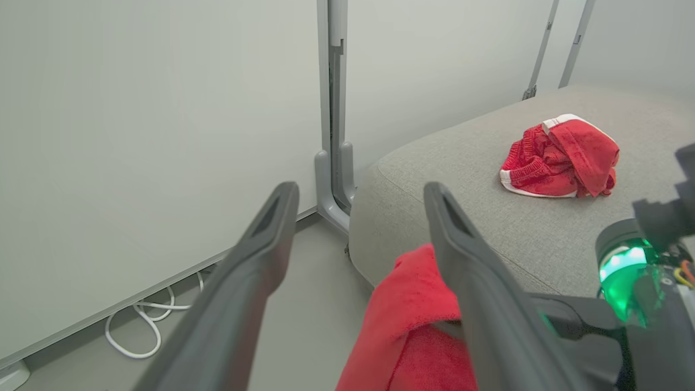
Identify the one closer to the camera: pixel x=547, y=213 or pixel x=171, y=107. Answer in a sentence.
Pixel x=547, y=213 is nearer the lens.
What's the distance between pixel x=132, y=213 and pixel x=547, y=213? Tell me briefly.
670 mm or so.
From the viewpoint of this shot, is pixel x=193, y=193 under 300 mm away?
no
